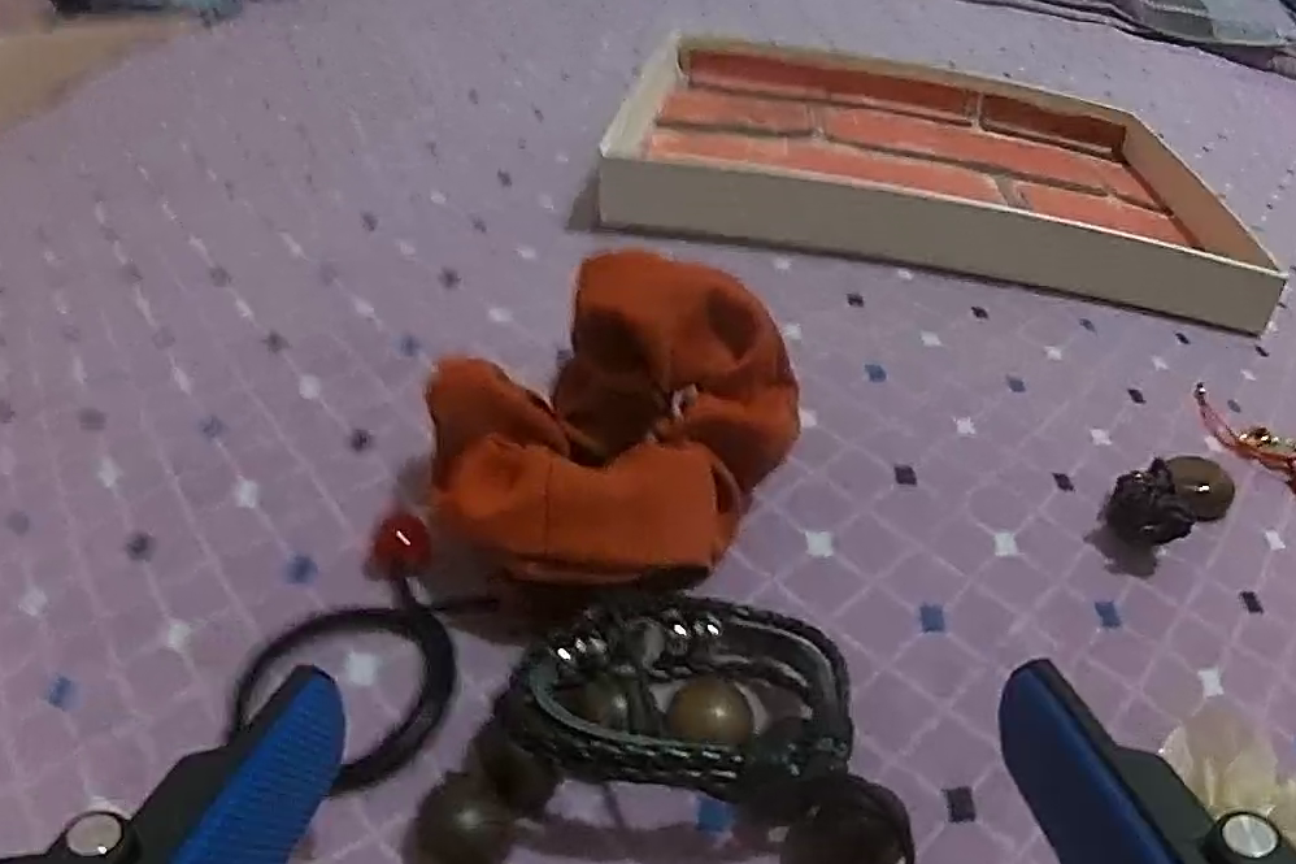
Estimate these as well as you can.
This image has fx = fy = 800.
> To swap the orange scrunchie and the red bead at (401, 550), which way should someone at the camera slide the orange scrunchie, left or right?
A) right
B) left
B
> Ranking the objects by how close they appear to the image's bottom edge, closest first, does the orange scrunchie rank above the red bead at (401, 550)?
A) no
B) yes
A
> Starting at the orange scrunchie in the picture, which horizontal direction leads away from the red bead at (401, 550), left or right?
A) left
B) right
B
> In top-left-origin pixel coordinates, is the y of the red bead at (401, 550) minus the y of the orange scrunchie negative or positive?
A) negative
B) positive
B
